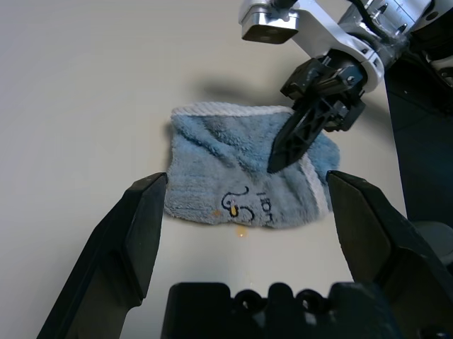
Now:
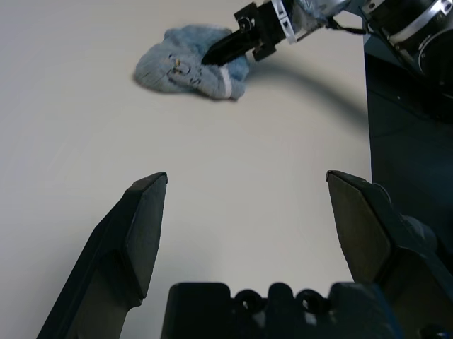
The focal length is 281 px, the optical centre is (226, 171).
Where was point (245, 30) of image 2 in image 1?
moved
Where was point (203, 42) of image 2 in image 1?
moved
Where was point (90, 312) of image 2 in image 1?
on the gripper
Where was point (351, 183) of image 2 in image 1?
on the gripper
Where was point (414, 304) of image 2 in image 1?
on the gripper
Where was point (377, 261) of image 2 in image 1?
on the gripper
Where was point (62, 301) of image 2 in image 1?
on the gripper
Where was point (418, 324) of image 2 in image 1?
on the gripper
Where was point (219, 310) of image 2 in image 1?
on the gripper
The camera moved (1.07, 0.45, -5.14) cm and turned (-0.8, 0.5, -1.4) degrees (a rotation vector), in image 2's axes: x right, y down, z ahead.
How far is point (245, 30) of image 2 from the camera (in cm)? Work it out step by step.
Same point in image 1: it moved, so can't triangulate
Depth ~ 37.4 cm
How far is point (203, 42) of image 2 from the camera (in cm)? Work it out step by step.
Same point in image 1: it moved, so can't triangulate
Depth ~ 40.0 cm
